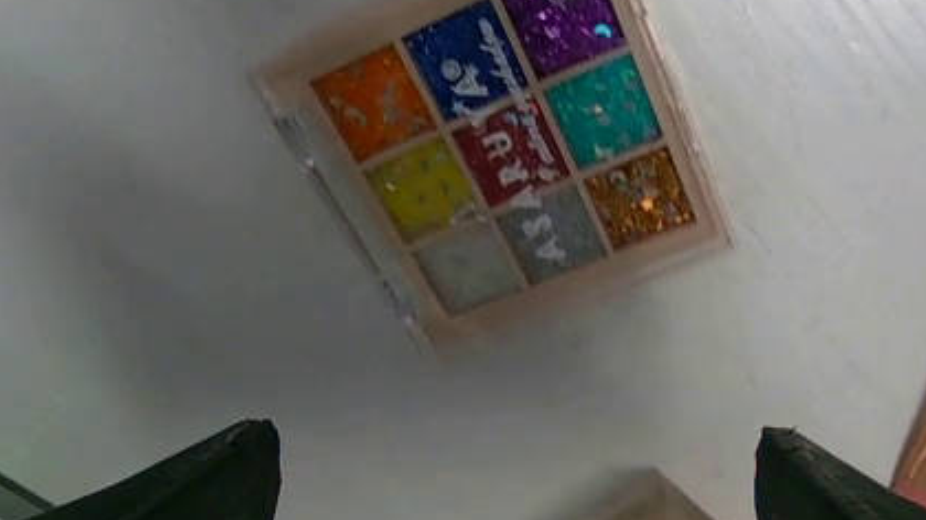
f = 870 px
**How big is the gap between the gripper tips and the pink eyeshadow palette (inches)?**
2.4

